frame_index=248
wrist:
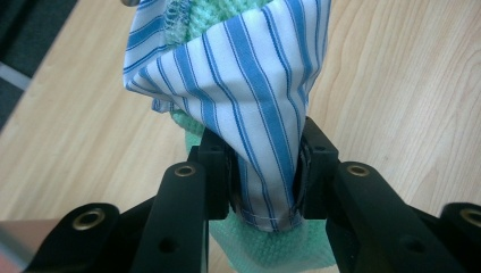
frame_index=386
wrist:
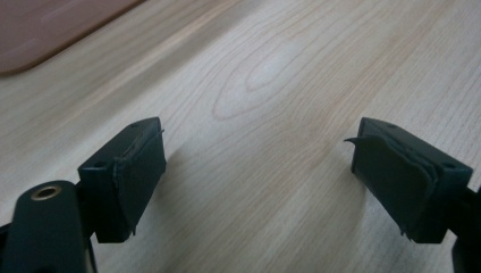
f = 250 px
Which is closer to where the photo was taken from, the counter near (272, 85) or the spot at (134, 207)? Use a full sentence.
Of the counter near (272, 85) and the spot at (134, 207), nearest the camera position is the spot at (134, 207).
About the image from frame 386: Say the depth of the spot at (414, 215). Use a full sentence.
The camera's distance to the spot at (414, 215) comes out to 6.4 centimeters.
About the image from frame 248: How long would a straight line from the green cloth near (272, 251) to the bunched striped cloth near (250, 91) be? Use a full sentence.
Measured in 3D, the distance from the green cloth near (272, 251) to the bunched striped cloth near (250, 91) is 6.7 centimeters.
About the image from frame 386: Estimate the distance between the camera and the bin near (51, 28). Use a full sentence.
Measured from the camera, the bin near (51, 28) is 11.8 centimeters away.
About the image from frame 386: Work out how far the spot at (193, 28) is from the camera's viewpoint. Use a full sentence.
By my estimate, the spot at (193, 28) is 13.5 centimeters from the camera.
